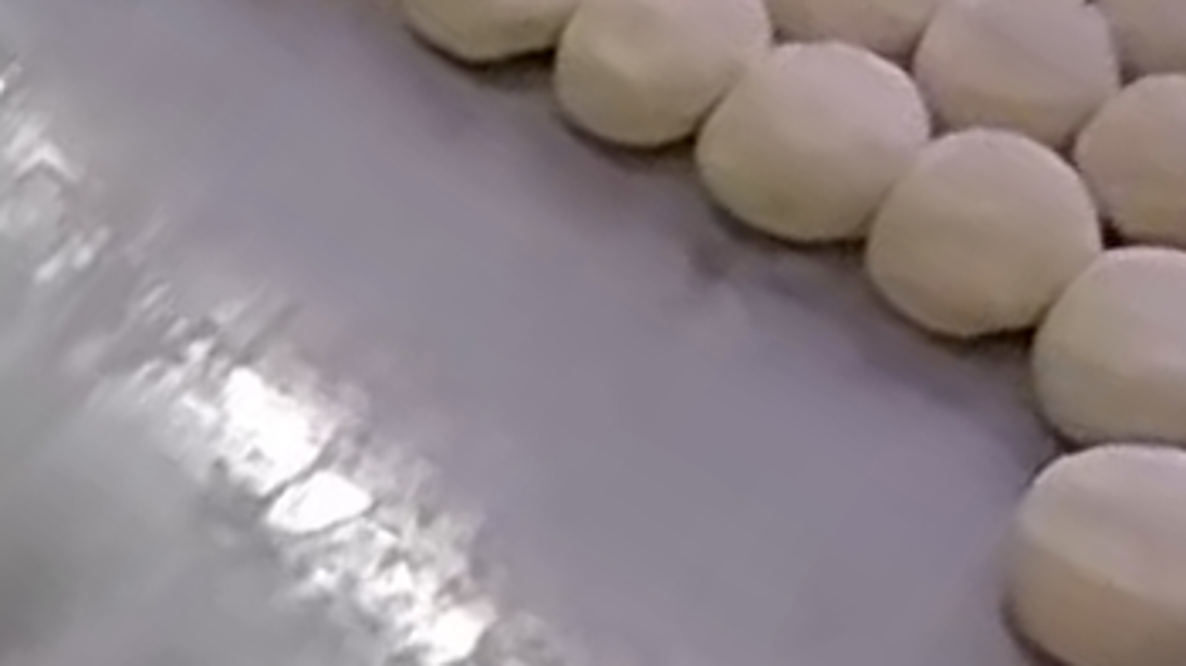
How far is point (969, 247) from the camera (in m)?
0.65
